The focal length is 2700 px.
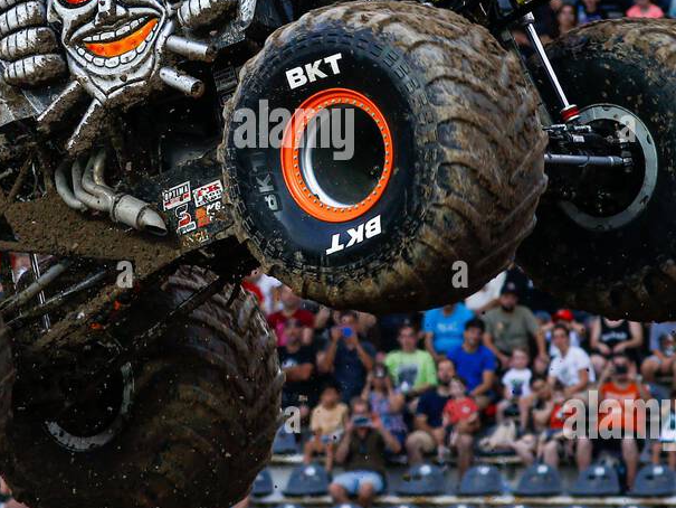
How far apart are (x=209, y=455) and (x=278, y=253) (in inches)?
116

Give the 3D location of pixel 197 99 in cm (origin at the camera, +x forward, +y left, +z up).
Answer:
(1441, 75, 83)

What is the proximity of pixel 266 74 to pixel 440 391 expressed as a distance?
825 centimetres

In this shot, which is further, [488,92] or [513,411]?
[513,411]

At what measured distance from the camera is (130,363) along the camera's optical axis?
1591 centimetres

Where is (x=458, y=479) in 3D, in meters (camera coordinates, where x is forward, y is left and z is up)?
(20.96, -0.93, -1.74)

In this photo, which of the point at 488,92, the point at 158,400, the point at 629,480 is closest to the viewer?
the point at 488,92

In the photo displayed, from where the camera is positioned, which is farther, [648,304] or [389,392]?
[389,392]

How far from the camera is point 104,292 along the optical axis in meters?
14.9

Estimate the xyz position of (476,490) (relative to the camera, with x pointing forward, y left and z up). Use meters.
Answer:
(20.84, -1.06, -1.82)

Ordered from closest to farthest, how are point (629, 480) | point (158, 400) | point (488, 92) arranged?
point (488, 92) → point (158, 400) → point (629, 480)

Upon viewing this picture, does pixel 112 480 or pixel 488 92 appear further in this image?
pixel 112 480

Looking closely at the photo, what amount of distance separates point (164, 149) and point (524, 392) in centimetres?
696

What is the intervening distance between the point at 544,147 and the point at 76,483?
4.53 meters

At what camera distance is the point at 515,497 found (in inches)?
820

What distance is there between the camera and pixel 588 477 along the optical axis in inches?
818

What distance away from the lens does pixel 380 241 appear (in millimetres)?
12773

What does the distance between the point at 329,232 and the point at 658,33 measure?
226 centimetres

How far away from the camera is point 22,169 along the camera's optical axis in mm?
15005

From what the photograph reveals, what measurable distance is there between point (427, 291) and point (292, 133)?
1.09m

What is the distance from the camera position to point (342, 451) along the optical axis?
21004 mm

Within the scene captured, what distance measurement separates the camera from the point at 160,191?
14397mm

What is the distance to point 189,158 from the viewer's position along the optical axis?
14.3m
